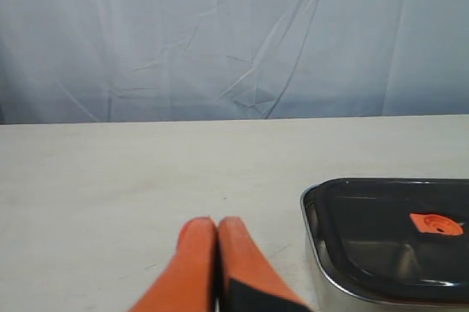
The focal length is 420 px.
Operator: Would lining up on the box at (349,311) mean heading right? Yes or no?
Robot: Yes
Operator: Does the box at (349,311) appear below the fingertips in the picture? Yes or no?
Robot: Yes
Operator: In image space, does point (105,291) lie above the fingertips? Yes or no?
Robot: No
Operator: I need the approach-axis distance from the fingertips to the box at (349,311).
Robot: 14.3 centimetres
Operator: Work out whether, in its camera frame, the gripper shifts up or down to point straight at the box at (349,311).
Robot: Down
